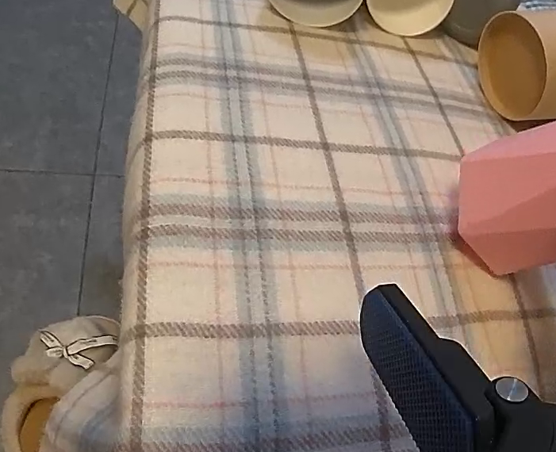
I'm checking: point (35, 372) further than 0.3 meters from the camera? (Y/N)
Y

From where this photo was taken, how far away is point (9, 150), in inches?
approx. 31.9 inches

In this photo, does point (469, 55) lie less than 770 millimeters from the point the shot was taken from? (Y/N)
Y

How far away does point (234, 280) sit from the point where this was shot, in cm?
approx. 20.0 centimeters

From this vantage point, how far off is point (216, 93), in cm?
approx. 25.8 centimeters

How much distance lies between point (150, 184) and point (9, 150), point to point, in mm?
approx. 749 millimeters

